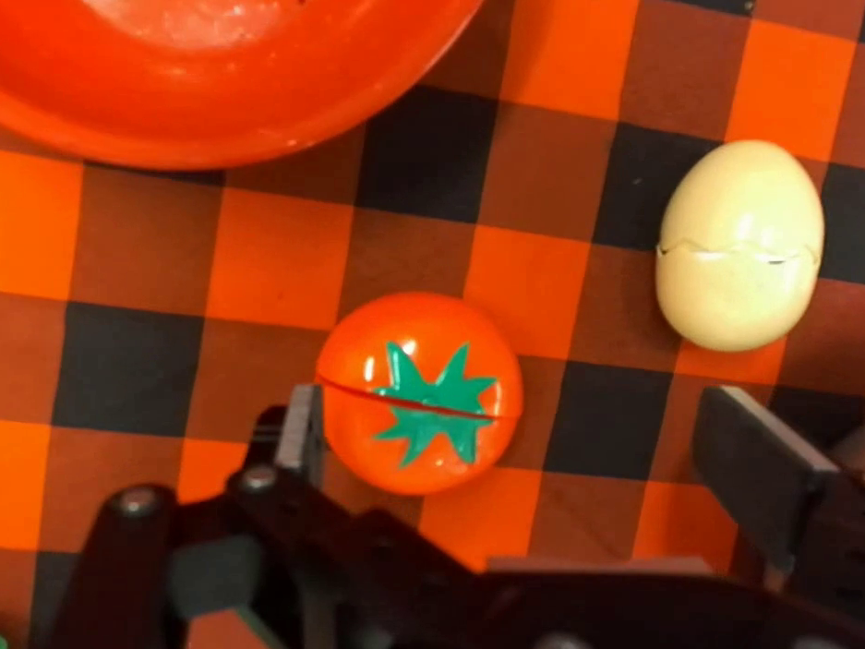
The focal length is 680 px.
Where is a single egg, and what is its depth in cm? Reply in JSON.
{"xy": [739, 245], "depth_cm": 19.2}
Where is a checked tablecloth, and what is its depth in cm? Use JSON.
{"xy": [134, 368], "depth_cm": 21.0}
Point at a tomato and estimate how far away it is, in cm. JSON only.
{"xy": [422, 393], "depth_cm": 18.4}
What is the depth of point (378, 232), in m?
0.215
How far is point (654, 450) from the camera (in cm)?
24.1
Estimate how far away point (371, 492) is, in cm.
22.9
